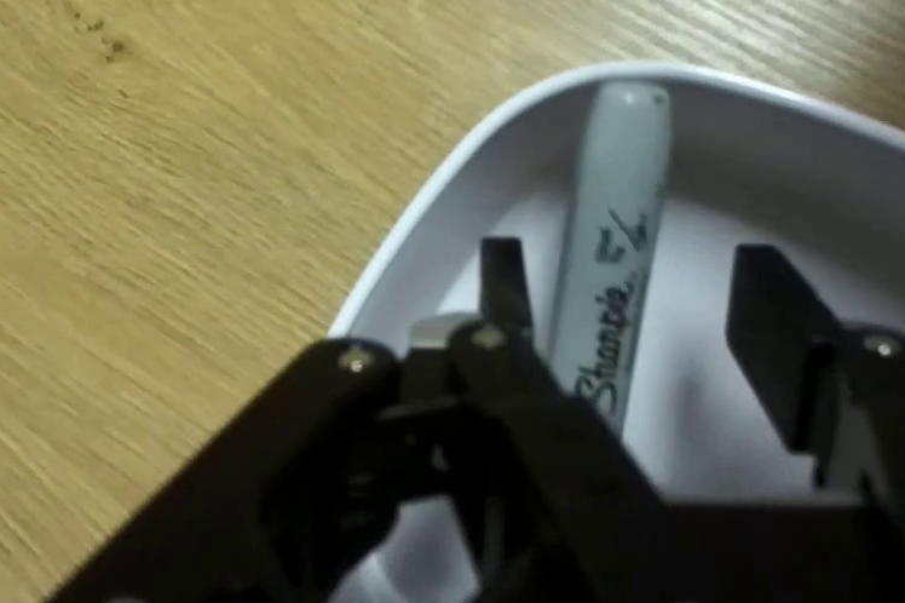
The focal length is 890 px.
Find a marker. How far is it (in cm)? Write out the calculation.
Pixel: (620, 227)
Opposite edges: (564, 246), (652, 261)
Size in the image = √((652 − 564)² + (261 − 246)²) = 89 px
Actual size ≈ 1.8 cm
Distance from the camera = focal length × actual size / size in the image = 890 × 1.8 / 89 = 18.0 cm
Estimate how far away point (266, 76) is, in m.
0.26
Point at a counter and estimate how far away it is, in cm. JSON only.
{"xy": [155, 103], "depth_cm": 27.0}
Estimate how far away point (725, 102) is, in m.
0.18
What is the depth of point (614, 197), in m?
0.18
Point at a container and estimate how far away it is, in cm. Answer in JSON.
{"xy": [796, 171], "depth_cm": 20.4}
